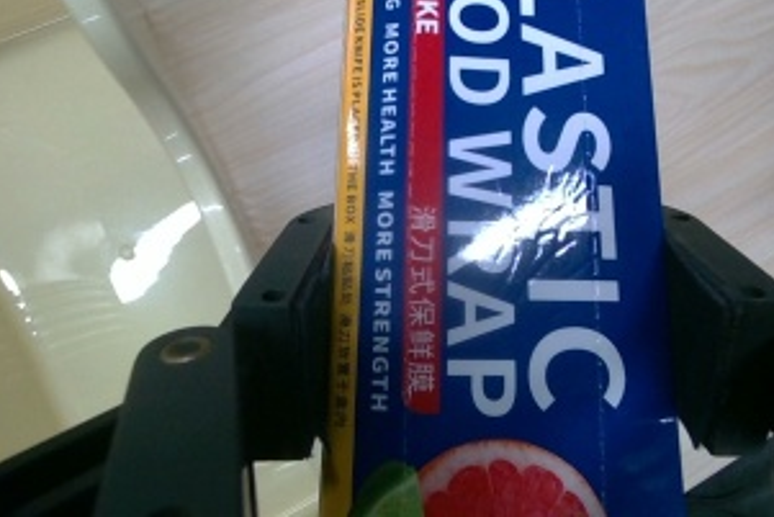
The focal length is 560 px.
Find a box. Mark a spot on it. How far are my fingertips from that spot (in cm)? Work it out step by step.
Where the fingertips would meet: pixel (485, 240), depth: about 11.2 cm
Box: pixel (500, 407), depth: about 8.1 cm
Ahead = object depth - fingertip depth = 8.1 - 11.2 = -3.1 cm
Right of the fingertips: about -0.1 cm
Down from the fingertips: about 2.3 cm
Total distance = sqrt(ahead^2 + right^2 + down^2) = sqrt((-3.1)^2 + (-0.1)^2 + 2.3^2) = 3.9 cm
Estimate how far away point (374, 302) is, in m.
0.085
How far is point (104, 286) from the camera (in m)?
0.317
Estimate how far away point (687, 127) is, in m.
0.383
